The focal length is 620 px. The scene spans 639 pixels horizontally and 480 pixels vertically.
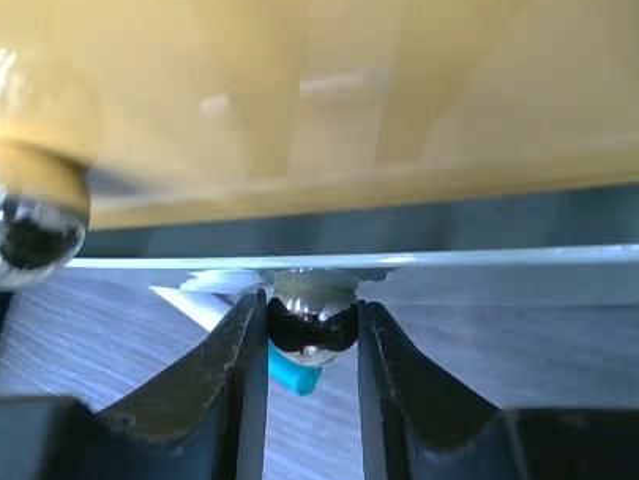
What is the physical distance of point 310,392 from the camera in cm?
21.2

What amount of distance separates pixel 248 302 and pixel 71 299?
205 mm

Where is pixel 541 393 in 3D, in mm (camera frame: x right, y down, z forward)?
(61, 43, 169)

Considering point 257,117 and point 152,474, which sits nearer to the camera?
point 152,474

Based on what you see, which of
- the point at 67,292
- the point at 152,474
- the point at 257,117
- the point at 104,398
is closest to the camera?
the point at 152,474

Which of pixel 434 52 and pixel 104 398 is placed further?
pixel 104 398

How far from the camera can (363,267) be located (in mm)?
123

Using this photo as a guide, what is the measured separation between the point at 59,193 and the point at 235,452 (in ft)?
0.182

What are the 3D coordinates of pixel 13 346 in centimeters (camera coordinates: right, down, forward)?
(-16.7, 5.8, 33.6)

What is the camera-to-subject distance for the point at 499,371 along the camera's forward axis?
177mm

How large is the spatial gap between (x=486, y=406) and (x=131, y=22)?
0.226 ft

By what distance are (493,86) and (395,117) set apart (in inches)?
0.60

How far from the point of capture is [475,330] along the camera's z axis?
0.184 m

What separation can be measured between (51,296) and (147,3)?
281 mm

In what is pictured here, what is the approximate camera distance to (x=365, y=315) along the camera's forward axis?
13.7 centimetres

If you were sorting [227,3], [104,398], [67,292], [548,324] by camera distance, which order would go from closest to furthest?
1. [227,3]
2. [548,324]
3. [104,398]
4. [67,292]

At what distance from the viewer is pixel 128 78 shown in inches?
3.50

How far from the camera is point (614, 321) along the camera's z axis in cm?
16.2

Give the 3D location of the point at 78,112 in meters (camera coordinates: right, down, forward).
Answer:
(-0.038, -0.020, 0.098)

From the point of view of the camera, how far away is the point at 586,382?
0.163 metres

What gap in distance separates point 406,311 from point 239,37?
0.442ft

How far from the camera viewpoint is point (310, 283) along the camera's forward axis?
0.453 feet
